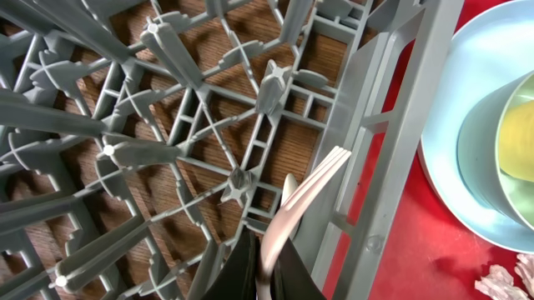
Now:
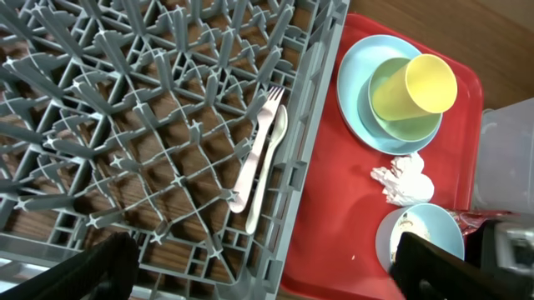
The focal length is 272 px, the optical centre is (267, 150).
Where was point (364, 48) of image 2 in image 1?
[480, 30]
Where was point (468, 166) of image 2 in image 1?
out of view
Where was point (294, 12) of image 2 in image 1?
out of view
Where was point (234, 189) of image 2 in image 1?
out of view
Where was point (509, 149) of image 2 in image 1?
out of view
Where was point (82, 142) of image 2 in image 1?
out of view
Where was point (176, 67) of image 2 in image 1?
[105, 94]
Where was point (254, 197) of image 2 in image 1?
out of view
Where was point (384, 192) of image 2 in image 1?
out of view
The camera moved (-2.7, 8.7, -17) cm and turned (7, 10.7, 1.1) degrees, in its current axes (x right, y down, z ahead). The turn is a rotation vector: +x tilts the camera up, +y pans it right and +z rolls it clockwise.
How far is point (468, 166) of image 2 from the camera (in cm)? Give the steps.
Same point in image 1: out of view, so can't triangulate
Depth by eye ≈ 43.1 cm
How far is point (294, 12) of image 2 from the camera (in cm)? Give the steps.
Same point in image 1: out of view, so can't triangulate
Depth by eye ≈ 39.6 cm
